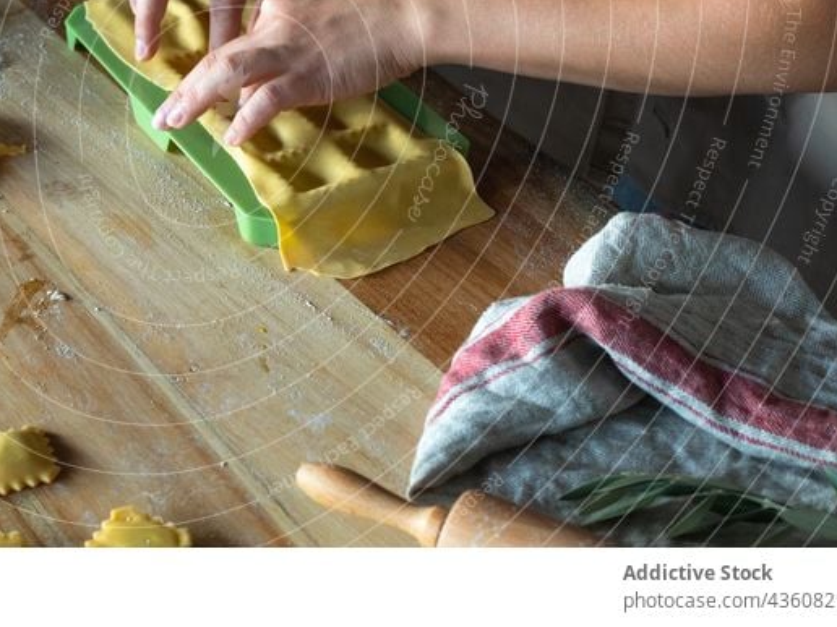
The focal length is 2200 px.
Report the depth value at the wooden rolling pin.
106.5 centimeters
